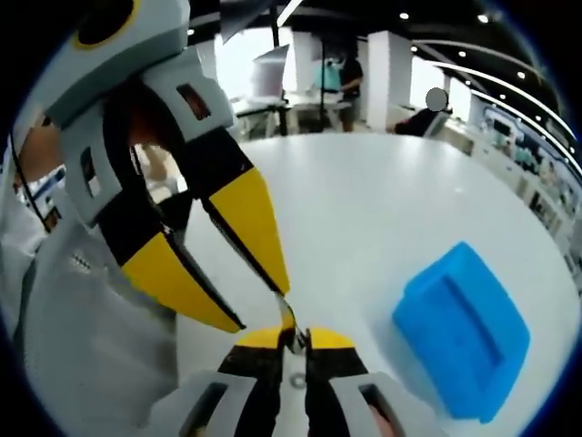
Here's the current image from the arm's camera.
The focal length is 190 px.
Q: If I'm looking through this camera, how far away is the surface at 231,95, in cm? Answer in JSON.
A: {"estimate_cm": 293.7}
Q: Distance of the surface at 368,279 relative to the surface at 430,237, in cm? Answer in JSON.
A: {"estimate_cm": 14.1}
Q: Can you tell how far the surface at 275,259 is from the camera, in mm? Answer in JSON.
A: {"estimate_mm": 67}
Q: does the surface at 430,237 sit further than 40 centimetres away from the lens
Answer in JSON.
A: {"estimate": false}
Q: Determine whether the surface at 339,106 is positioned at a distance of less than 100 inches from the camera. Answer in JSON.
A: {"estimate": true}
